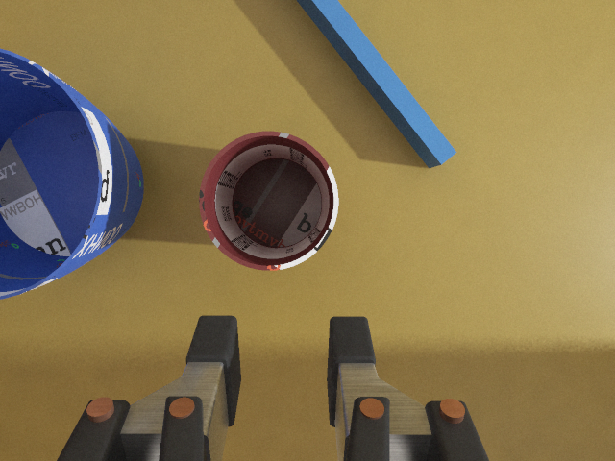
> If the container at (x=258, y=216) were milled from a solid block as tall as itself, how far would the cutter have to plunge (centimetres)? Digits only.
6.9
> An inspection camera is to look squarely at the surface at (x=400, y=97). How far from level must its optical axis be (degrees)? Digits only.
90
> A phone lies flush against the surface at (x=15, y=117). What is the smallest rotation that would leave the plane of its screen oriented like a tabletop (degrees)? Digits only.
79
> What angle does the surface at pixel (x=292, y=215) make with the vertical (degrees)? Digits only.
90
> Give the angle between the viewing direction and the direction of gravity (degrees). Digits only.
3
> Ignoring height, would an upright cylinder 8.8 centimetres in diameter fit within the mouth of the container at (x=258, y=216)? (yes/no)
no
